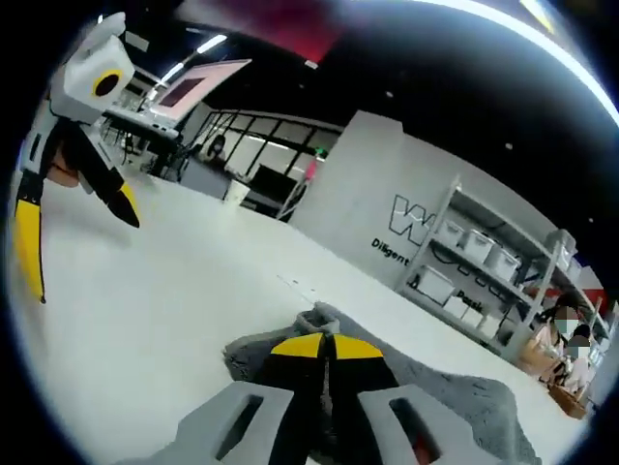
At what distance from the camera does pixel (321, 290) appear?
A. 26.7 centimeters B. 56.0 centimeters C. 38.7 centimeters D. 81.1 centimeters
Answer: C. 38.7 centimeters
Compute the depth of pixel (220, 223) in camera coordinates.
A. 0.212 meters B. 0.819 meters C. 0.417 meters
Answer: C. 0.417 meters
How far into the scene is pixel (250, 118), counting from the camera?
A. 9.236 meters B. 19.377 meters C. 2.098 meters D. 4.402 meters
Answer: D. 4.402 meters
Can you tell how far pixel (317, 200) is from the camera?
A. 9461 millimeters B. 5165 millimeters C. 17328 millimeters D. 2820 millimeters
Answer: D. 2820 millimeters
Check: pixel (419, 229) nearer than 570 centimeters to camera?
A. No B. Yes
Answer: B. Yes
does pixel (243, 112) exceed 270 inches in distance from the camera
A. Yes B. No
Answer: B. No
